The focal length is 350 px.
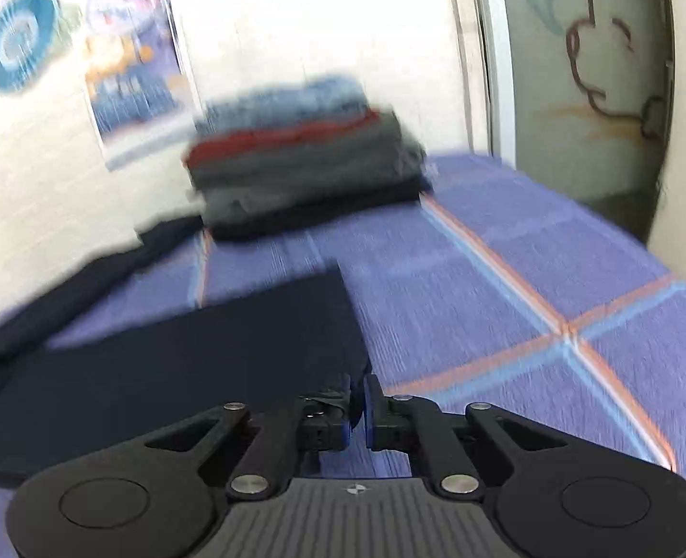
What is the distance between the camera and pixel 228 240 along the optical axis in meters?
0.43

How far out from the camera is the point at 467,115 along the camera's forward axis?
0.59m

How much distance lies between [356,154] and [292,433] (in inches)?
14.16

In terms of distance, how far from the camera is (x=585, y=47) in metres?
0.52

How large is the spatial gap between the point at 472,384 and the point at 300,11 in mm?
574

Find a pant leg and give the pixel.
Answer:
[179, 364]

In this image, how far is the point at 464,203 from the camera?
407 millimetres

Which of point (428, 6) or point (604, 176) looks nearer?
point (428, 6)

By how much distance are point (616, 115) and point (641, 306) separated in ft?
2.27

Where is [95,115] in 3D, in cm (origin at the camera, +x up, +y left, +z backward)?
(29.0, 43.4, -46.6)

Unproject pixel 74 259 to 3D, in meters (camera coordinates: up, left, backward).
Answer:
(0.046, 0.538, -0.565)

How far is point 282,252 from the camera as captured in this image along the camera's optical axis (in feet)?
1.32

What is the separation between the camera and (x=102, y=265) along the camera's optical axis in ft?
1.47

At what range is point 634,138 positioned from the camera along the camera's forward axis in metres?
0.63

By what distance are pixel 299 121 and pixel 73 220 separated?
0.49 metres

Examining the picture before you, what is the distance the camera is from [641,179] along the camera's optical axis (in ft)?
2.25

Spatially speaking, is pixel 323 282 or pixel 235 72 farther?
pixel 235 72

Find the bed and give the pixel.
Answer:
(571,267)

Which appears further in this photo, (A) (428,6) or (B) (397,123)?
(A) (428,6)
